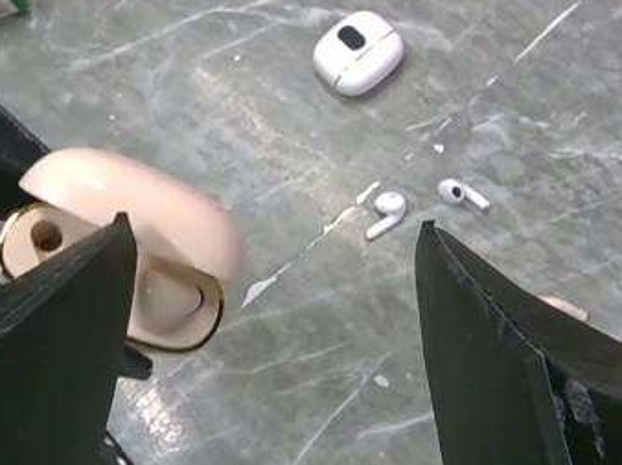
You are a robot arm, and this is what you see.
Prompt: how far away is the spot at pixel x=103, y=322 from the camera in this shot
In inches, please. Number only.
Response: 5.1

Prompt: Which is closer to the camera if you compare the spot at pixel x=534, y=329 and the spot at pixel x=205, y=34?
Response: spot at pixel x=534, y=329

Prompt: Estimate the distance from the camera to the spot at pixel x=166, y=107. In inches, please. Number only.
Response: 18.1

